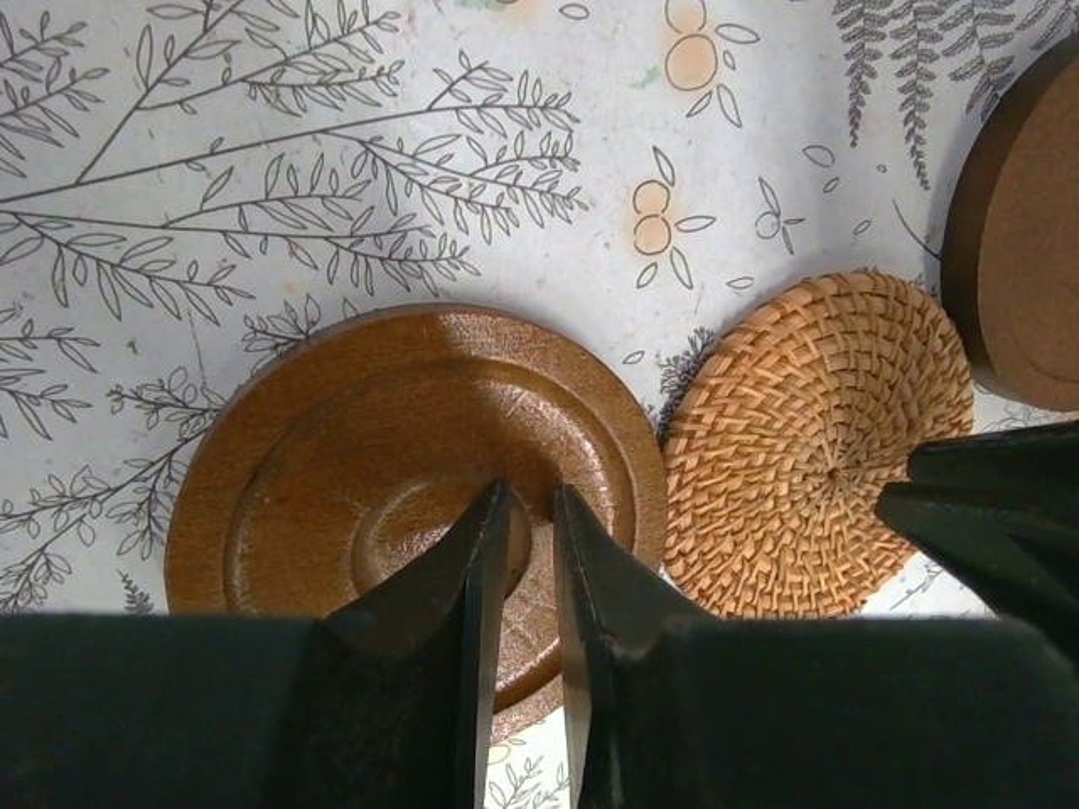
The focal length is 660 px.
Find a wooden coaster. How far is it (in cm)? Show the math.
Location: (1009, 260)
Opposite edges: (1009, 91), (1009, 396)
Size in pixels = 396 - 91 = 305 px
Physical size: about 8.3 cm
Depth = focal length * physical size / size in pixels = 660 * 8.3 / 305 = 18.0 cm
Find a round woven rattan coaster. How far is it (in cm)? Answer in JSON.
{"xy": [806, 412], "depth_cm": 17.2}
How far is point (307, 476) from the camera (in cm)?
12.9
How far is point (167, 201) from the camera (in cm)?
11.5
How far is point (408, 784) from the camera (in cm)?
5.9
